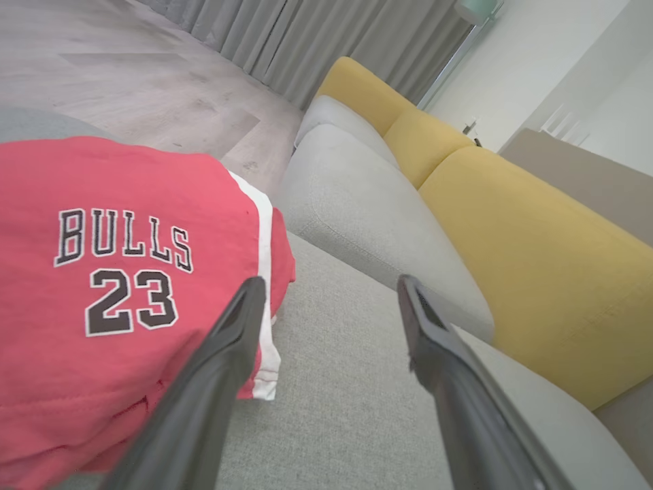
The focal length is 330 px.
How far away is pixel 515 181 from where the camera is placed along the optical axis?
1116 millimetres

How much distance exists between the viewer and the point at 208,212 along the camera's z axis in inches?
7.89

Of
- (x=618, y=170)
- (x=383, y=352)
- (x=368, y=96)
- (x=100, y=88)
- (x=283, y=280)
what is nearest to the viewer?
(x=283, y=280)

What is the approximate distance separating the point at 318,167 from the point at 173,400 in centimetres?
86.1

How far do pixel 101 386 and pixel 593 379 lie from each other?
0.960 metres

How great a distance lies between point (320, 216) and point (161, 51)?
2.136m

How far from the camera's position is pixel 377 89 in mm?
2682

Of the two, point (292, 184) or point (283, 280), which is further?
point (292, 184)

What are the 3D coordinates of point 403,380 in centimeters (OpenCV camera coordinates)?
(7.1, 12.5, 30.1)

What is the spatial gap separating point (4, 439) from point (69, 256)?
0.230 ft

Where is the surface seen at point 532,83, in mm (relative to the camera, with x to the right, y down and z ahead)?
(1146, -898, 1832)

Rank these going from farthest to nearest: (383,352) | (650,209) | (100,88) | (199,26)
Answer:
(199,26)
(100,88)
(650,209)
(383,352)

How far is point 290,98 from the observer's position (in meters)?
3.420

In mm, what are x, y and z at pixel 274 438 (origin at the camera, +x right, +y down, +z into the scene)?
(-31, 116, 193)

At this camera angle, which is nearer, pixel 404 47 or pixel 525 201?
pixel 525 201

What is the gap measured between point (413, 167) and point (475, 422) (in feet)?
6.135

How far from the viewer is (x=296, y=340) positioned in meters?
0.265

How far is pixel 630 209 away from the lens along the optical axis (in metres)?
1.014

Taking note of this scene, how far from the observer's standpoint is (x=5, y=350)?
111mm

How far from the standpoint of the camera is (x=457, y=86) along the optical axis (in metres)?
2.756

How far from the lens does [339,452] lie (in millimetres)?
210

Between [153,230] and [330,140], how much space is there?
43.32 inches

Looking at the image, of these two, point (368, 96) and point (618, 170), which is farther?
point (368, 96)
